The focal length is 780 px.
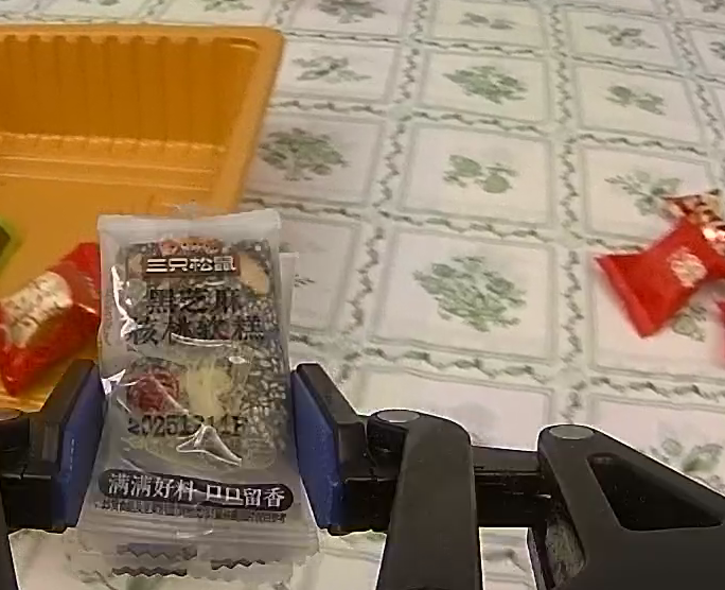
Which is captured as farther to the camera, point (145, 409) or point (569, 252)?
point (569, 252)

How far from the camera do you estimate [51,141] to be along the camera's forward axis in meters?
0.444

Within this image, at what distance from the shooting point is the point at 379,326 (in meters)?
0.359

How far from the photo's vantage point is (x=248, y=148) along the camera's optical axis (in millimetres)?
341

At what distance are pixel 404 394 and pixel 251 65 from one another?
0.651 ft

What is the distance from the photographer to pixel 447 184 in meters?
0.427

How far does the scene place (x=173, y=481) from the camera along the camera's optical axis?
0.423 feet

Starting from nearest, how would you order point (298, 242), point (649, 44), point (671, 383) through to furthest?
point (671, 383) → point (298, 242) → point (649, 44)

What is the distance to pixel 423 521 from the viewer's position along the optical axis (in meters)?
0.078

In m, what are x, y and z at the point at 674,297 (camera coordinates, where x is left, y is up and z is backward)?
(-0.148, -0.005, -0.355)

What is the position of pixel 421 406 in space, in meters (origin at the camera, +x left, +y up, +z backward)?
(-0.025, -0.046, -0.328)

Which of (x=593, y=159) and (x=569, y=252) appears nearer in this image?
(x=569, y=252)

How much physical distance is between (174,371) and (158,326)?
0.010 metres

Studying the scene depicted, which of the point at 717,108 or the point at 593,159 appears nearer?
the point at 593,159

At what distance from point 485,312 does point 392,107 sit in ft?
0.532

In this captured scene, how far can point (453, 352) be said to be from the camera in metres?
0.348

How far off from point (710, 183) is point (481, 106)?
0.148 meters

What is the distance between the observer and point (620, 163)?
441mm

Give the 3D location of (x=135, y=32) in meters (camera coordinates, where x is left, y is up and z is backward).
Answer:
(0.126, 0.148, -0.416)

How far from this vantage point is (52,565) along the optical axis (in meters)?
0.242

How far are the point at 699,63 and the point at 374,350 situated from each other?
0.346 meters

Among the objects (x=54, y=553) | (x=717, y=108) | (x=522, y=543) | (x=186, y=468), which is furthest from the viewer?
(x=717, y=108)

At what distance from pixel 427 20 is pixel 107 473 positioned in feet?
1.581
